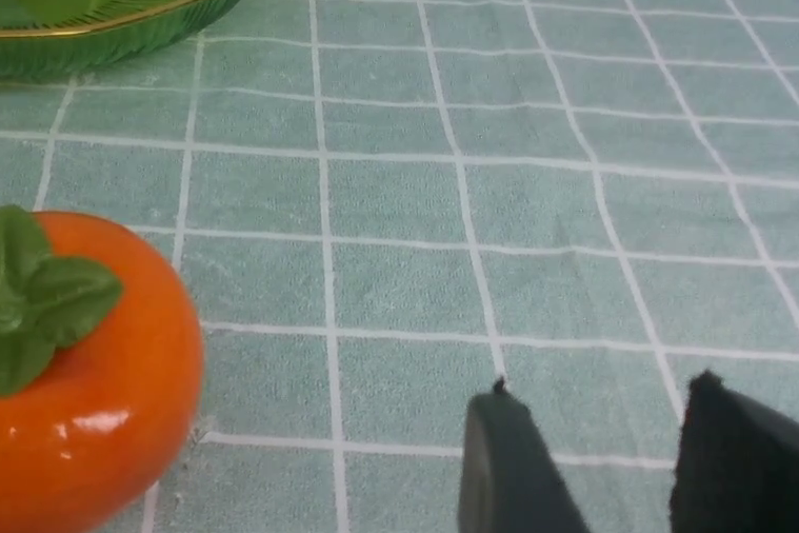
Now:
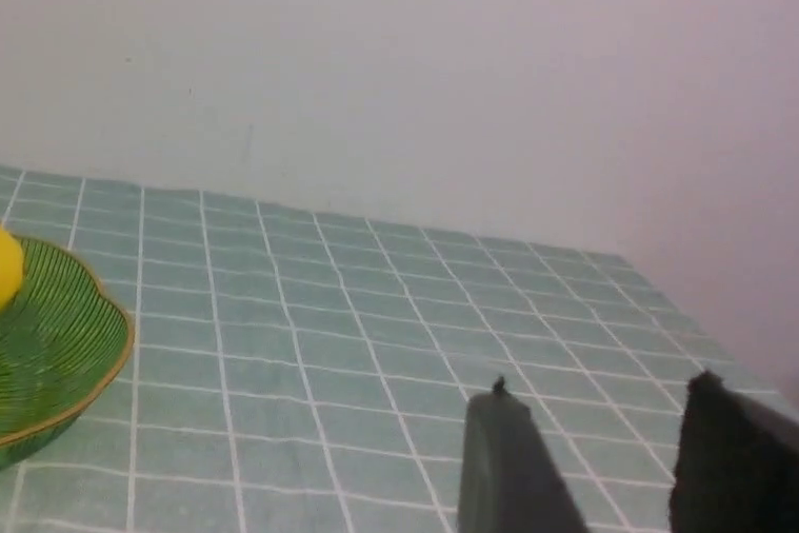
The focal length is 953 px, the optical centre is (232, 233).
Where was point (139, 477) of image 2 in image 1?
[322, 47]
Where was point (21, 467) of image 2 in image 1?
[199, 41]
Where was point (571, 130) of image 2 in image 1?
out of view
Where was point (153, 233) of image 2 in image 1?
out of view
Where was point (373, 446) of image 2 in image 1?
[583, 3]
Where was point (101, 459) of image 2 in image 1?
[281, 32]
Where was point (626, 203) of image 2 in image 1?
out of view
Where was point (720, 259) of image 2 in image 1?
out of view
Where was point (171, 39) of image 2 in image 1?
out of view
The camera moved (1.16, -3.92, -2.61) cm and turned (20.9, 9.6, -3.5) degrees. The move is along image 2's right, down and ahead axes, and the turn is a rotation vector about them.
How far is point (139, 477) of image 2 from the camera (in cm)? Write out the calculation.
In image 1: (322, 47)
Lens distortion: small
Without the rotation = (322, 47) rotated by (-20.9, -9.6, 3.5) degrees = (161, 400)
Disparity in y = 400 - 477 = -77 px
Pixels from centre = 400 - 233 = 167 px
Depth = (focal length * move down - pixels from centre * move ahead) / disparity = (953 * (-3.92) - 167 * (-2.61)) / (-77) = (-3735.76 - (-435.87)) / (-77) = -3299.89 / (-77) = 42.9 cm
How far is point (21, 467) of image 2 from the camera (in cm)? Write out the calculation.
In image 1: (199, 41)
Lens distortion: small
Without the rotation = (199, 41) rotated by (-20.9, -9.6, 3.5) degrees = (37, 386)
Disparity in y = 386 - 467 = -81 px
Pixels from centre = 386 - 233 = 153 px
Depth = (focal length * move down - pixels from centre * move ahead) / disparity = (953 * (-3.92) - 153 * (-2.61)) / (-81) = (-3735.76 - (-399.33)) / (-81) = -3336.43 / (-81) = 41.2 cm
